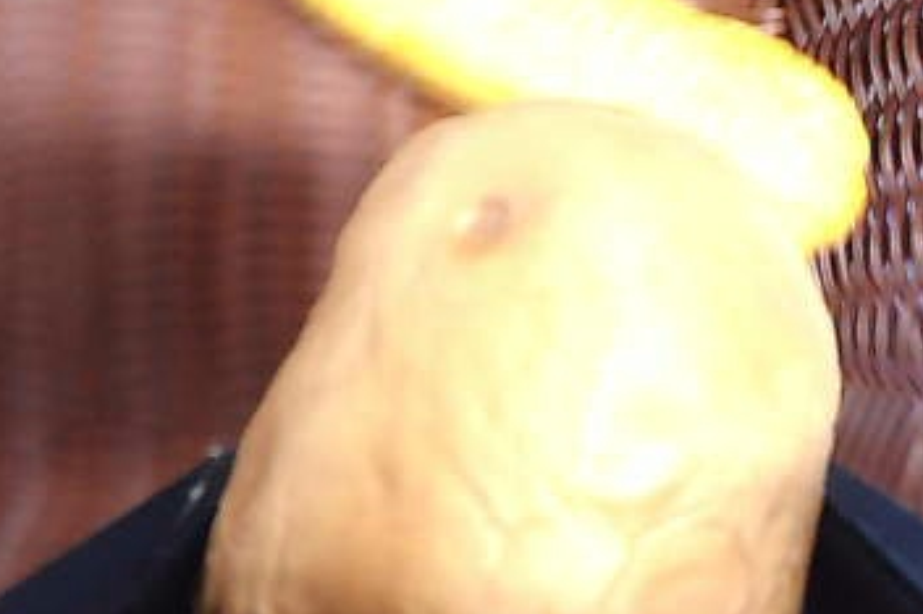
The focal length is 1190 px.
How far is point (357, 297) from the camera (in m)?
0.098
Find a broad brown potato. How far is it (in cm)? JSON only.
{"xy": [530, 507], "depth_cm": 8.6}
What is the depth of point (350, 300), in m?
0.099
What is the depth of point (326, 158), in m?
0.260
